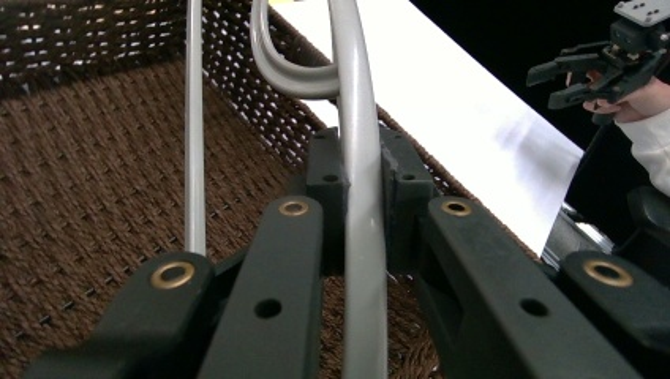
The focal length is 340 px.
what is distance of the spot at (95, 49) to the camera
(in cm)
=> 30.4 cm
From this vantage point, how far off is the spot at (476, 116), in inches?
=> 22.0 in
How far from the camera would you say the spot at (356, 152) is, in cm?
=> 9.9 cm
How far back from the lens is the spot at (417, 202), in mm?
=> 87 mm
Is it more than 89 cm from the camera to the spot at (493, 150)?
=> no
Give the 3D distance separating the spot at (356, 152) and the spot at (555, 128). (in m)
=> 0.722 m
